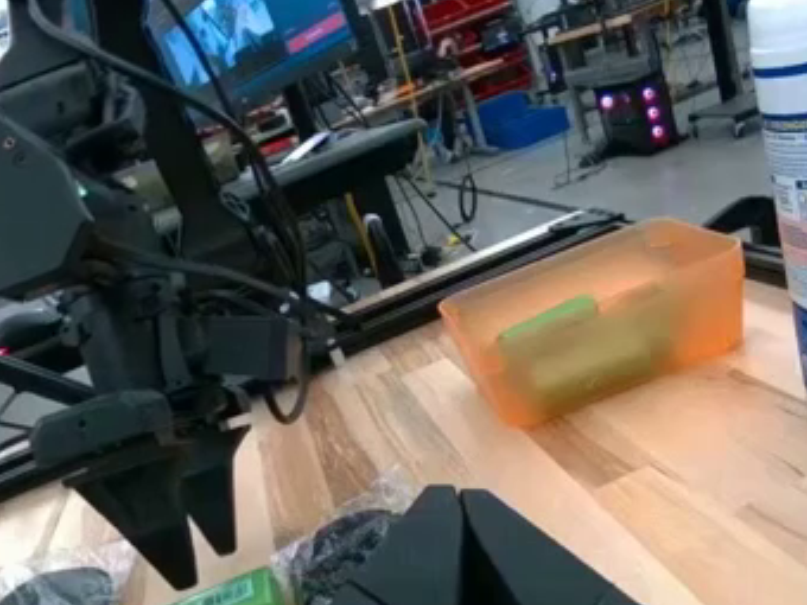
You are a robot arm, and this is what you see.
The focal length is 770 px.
**Question:** What would you say the width of the orange bin is? No need to be exact.
**Answer:** About 178 mm.

